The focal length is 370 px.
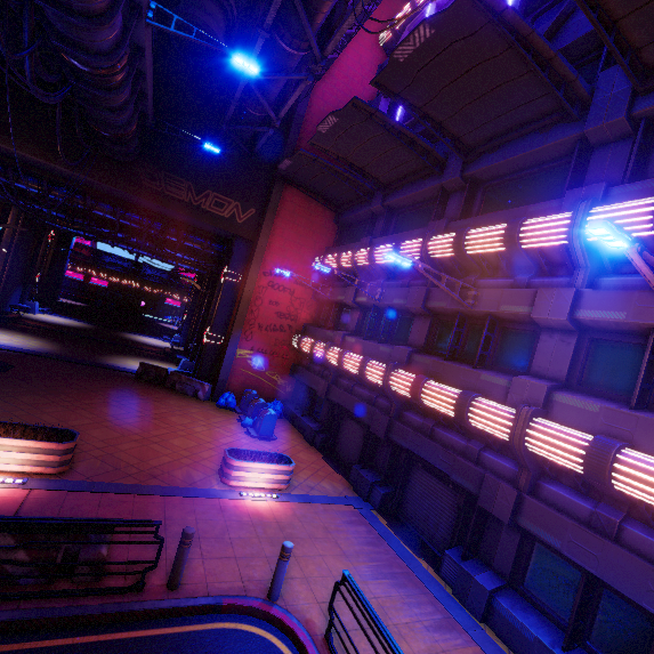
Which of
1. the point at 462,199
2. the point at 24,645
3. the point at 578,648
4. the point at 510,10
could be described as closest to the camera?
the point at 24,645

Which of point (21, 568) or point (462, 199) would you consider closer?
point (21, 568)

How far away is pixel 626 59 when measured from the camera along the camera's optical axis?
295 inches

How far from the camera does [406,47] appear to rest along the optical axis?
30.2ft

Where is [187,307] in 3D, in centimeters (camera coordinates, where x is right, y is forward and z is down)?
(-1369, 3638, -186)

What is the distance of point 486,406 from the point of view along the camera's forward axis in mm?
8675

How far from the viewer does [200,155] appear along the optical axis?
20331 mm

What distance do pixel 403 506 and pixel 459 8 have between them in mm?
13181

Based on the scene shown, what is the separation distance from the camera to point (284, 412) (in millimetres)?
20876

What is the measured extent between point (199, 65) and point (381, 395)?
19.4 m

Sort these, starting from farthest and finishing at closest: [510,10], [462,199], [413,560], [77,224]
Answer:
[77,224], [462,199], [413,560], [510,10]

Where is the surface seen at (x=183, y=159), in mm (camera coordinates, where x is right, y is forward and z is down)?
(-7679, 19949, -8960)

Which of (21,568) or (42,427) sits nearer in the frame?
(21,568)

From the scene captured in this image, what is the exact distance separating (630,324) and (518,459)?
11.7ft

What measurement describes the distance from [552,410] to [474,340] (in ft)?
11.9

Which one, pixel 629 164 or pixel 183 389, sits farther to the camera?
pixel 183 389

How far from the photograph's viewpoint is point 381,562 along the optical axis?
9140 millimetres

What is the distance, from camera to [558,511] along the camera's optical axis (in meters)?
7.31

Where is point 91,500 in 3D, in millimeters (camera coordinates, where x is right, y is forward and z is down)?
(-5405, 8447, 4010)

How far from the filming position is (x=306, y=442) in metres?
17.2

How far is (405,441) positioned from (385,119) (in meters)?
10.7

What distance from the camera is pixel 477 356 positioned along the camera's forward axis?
1018 cm

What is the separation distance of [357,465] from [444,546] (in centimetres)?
446
